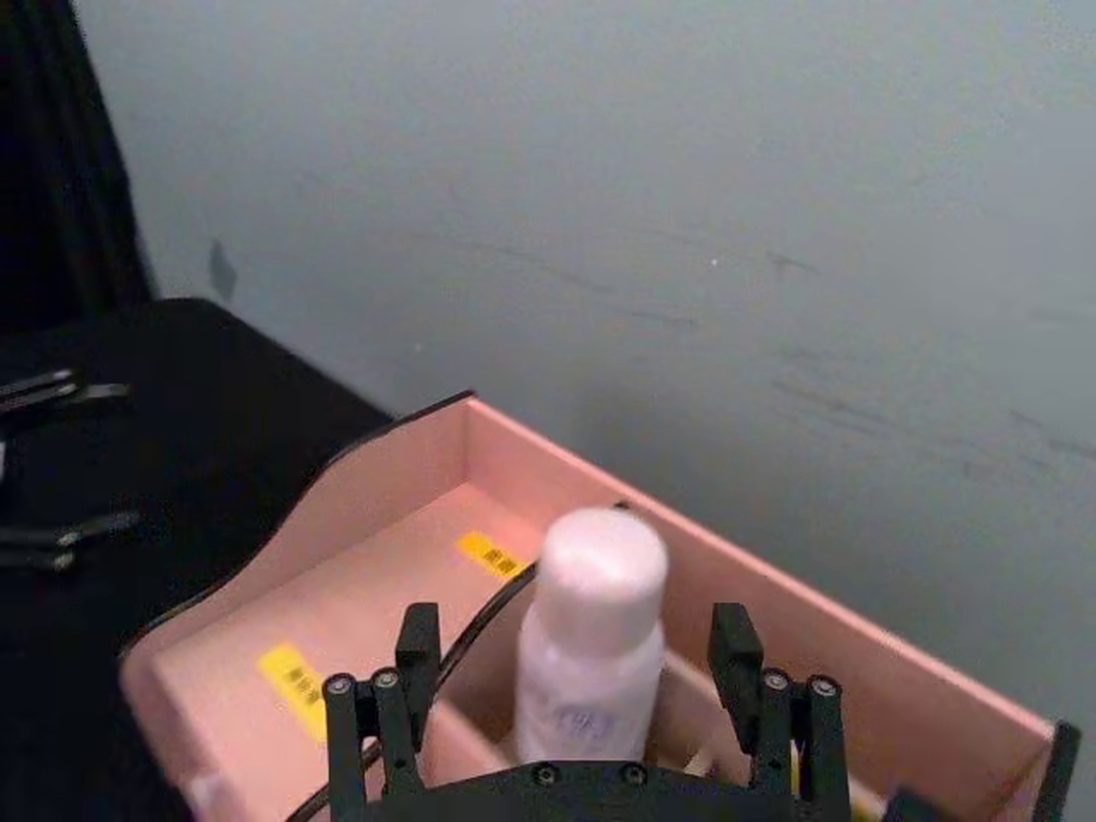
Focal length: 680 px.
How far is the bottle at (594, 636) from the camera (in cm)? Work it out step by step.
Actual size ~ 4.2 cm
Opposite edges: (520, 632), (664, 640)
Apparent size = sqrt((664 - 520)**2 + (640 - 632)**2) = 144 px
Depth = focal length * actual size / apparent size = 680 * 4.2 / 144 = 19.8 cm
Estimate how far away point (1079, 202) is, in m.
0.228
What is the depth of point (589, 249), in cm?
37.8
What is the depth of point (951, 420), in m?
0.282
